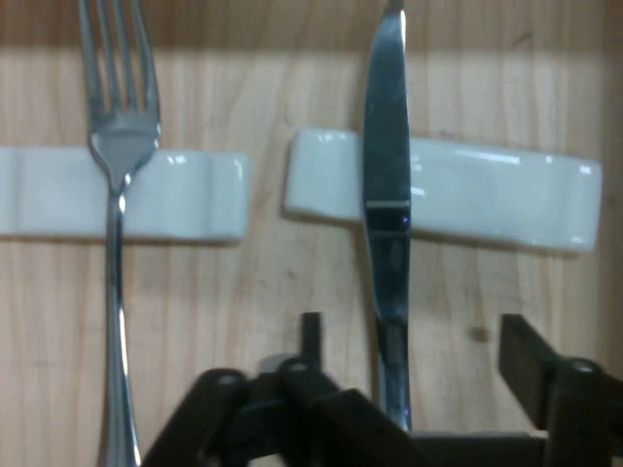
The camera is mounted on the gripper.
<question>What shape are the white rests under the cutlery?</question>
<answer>They are long, roughly rectangular blocks.</answer>
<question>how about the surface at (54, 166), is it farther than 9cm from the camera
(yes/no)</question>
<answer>Yes.</answer>
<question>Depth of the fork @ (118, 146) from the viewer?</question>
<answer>23.1cm.</answer>
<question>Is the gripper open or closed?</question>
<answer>Open</answer>
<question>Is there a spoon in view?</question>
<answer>No</answer>
